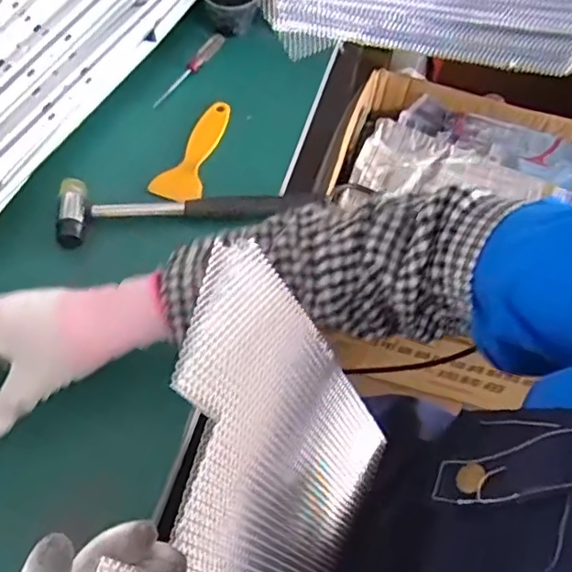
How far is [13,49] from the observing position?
0.547 metres

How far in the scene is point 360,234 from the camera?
419mm

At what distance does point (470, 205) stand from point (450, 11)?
343mm

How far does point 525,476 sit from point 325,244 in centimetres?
19.7

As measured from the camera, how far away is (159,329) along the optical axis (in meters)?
0.430

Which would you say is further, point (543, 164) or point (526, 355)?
point (543, 164)

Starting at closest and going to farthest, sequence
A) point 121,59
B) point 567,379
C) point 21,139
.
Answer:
point 567,379 < point 21,139 < point 121,59

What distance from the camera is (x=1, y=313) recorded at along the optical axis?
1.398ft

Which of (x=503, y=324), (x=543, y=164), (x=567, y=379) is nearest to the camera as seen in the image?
(x=567, y=379)

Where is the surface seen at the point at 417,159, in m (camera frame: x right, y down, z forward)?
(0.174, -0.168, 0.814)

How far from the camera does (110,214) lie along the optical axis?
560 mm

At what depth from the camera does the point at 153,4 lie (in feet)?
2.043

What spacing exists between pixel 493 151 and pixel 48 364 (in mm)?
676

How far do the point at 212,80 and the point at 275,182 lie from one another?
158 millimetres

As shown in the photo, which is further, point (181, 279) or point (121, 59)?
point (121, 59)

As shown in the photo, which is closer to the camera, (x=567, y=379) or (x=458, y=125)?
(x=567, y=379)

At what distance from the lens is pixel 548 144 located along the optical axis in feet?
2.714

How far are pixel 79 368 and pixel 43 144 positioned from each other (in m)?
0.213

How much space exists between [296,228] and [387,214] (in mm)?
65

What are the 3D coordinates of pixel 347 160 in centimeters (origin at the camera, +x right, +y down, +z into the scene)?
(8.3, -16.8, 82.4)

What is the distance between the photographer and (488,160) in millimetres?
838

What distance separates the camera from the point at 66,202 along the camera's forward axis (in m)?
0.552

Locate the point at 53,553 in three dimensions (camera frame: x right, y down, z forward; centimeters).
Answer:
(-9.2, 10.6, 23.9)
